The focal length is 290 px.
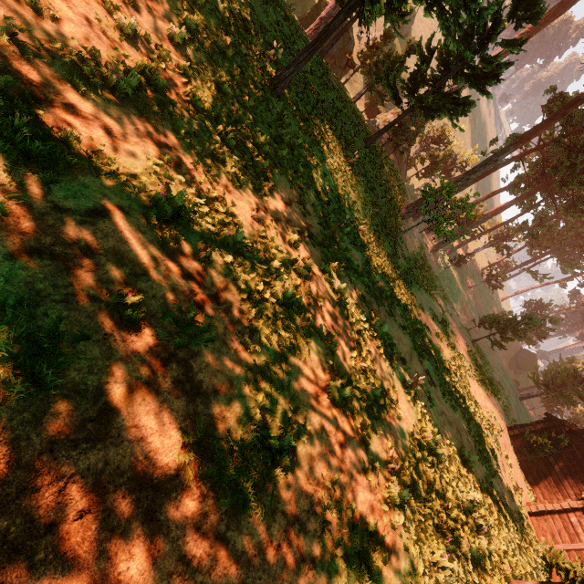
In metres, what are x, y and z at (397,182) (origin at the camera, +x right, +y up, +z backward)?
(9.80, 10.14, -27.14)

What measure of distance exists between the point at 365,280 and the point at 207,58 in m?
10.1

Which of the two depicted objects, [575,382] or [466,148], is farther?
[466,148]

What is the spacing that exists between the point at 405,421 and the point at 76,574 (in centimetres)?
890

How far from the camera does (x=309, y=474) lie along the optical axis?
5.25 meters

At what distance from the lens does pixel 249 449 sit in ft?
15.0

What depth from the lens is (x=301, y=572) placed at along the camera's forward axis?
4262 mm

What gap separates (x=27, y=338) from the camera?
3.17 metres

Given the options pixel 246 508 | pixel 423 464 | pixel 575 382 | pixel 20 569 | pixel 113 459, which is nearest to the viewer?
pixel 20 569

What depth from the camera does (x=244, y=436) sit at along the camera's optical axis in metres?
4.54

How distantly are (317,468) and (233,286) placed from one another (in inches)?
152

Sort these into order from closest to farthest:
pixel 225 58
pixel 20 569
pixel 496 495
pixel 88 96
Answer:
1. pixel 20 569
2. pixel 88 96
3. pixel 225 58
4. pixel 496 495

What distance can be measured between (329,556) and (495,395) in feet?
74.3

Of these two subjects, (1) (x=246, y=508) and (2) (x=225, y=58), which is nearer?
(1) (x=246, y=508)

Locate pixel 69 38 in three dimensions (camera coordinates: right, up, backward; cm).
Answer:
(-441, 502, -579)

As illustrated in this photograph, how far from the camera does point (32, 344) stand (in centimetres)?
318

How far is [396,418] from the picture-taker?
884 centimetres

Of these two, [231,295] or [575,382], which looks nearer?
[231,295]

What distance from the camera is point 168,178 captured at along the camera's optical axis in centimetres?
621

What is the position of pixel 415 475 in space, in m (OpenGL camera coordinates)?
(3.44, -5.12, -8.13)

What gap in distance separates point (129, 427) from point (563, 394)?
44626mm

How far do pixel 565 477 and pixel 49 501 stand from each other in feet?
97.7

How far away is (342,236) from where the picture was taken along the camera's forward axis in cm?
1402
